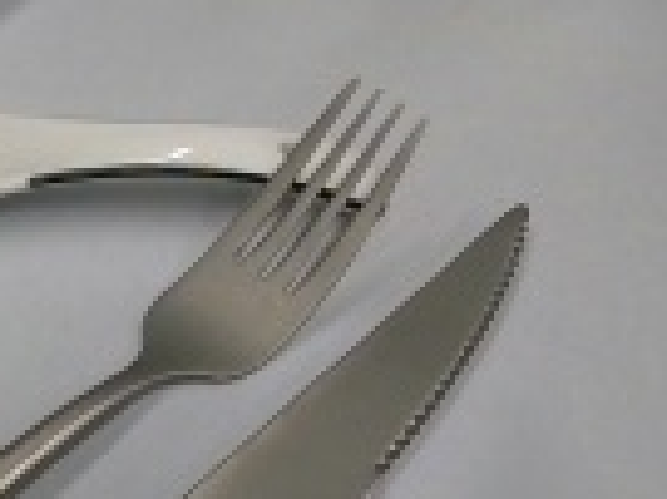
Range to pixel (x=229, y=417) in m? 0.178 m.
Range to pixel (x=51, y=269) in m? 0.194 m.
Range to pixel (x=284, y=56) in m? 0.251 m.
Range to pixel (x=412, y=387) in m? 0.185 m.
